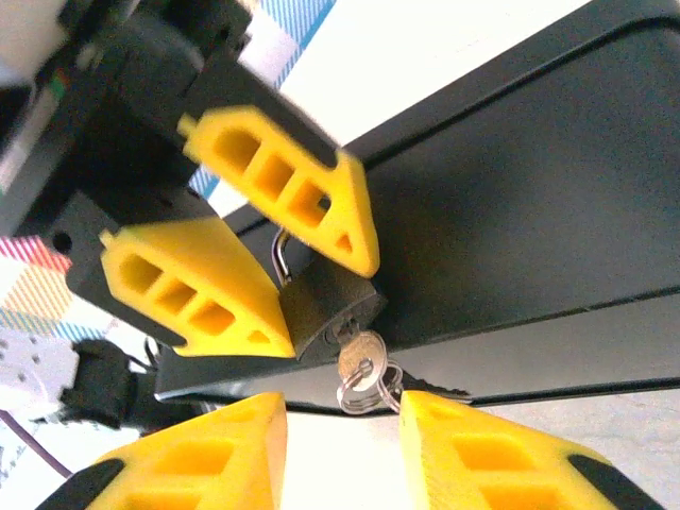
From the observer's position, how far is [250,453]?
0.216 ft

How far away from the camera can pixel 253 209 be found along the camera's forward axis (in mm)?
197

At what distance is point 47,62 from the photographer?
0.343ft

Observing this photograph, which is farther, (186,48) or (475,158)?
(475,158)

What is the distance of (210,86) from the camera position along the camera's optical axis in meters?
0.10

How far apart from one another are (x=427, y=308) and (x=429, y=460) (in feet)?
0.20

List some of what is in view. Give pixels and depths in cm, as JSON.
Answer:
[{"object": "tiny silvery key", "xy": [361, 354], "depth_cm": 11.5}, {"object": "small dark metal padlock", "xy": [324, 305], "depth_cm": 12.7}]

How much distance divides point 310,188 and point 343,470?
0.28 metres

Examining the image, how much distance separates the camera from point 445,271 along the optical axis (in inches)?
4.75

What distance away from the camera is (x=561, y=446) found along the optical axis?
0.215 feet

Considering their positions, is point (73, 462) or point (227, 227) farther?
point (73, 462)

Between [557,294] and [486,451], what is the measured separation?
0.05 meters

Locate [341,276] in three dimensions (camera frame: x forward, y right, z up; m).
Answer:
(0.128, 0.002, -0.006)

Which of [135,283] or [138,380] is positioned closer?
[135,283]

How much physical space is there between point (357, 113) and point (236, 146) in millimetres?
401

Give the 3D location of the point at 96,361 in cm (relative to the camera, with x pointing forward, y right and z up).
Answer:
(41.9, -24.2, -10.7)

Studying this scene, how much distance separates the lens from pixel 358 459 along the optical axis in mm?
316

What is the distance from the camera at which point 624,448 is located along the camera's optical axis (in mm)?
215
